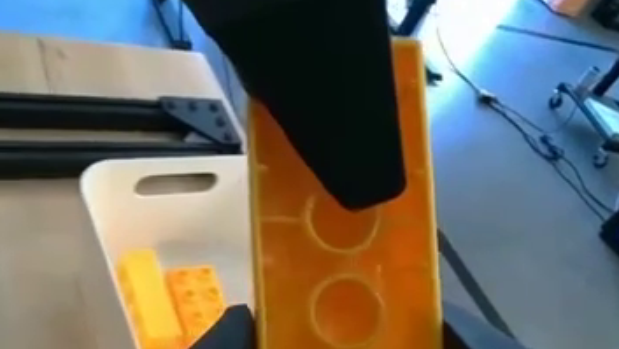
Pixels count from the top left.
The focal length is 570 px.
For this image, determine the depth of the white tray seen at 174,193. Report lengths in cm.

38.4cm

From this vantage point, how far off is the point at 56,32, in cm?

200.5cm

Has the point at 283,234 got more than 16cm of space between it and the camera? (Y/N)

N

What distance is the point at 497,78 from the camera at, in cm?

350.8cm

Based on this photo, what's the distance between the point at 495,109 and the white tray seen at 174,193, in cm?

304.0cm

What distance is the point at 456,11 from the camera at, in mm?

4106mm

